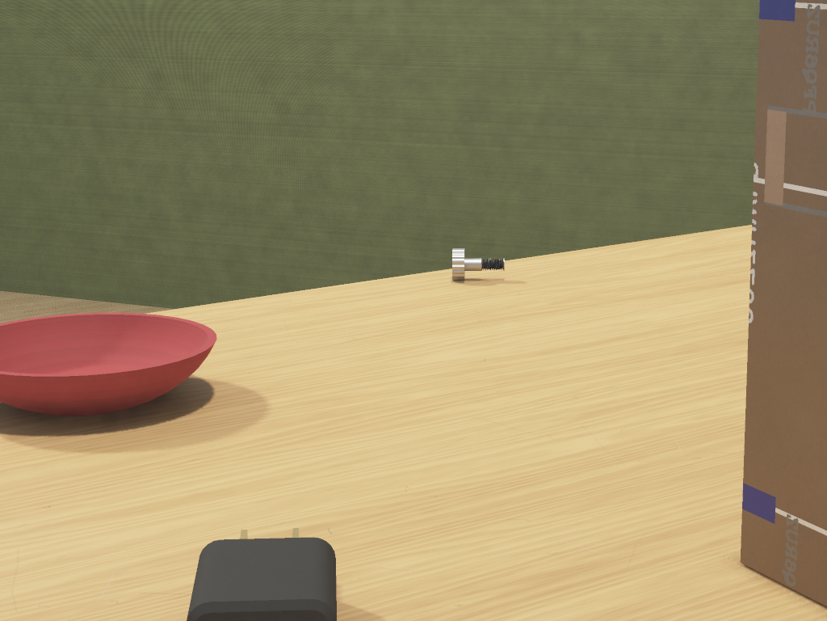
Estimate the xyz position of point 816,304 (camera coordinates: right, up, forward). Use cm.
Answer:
(9.2, 0.1, 38.5)

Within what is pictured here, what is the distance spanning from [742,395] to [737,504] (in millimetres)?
113

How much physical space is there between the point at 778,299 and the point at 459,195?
397.0cm

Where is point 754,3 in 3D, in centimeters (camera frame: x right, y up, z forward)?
(79.1, 71.0, 392.8)

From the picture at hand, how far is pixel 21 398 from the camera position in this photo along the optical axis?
0.54 m

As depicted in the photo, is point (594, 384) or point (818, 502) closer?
point (818, 502)

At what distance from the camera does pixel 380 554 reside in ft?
1.42

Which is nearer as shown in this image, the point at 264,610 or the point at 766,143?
the point at 264,610

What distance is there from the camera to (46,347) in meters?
0.60

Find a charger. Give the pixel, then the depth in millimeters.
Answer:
(265, 580), 372 millimeters

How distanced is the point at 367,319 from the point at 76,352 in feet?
0.44

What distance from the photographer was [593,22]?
13.475 feet

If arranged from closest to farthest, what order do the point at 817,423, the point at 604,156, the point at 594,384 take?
the point at 817,423 → the point at 594,384 → the point at 604,156

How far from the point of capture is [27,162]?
16.218ft

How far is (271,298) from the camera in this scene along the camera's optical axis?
0.73 metres

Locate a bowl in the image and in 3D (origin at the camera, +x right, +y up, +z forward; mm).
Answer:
(97, 353), at (-113, -15, 608)

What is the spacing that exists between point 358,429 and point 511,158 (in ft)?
12.36

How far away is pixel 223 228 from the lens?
4692 millimetres

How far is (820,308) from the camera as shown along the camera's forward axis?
1.261 feet
